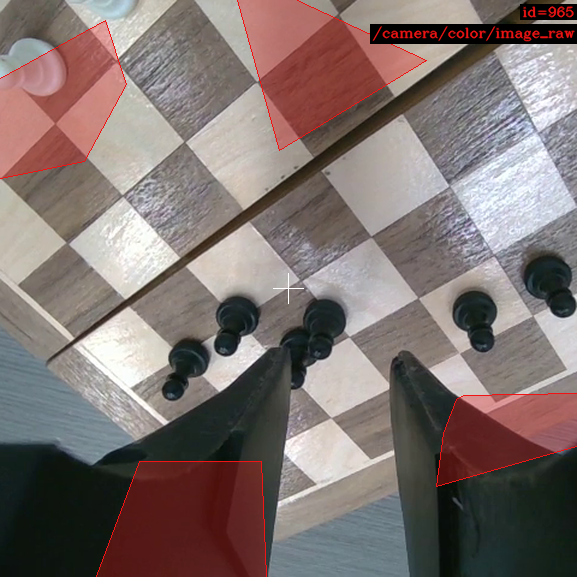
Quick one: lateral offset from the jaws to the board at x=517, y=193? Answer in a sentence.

I need to move sideways to line up with the board at x=517, y=193, and the move is 5.8 centimeters to the right.

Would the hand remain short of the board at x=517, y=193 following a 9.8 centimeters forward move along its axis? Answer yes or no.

no

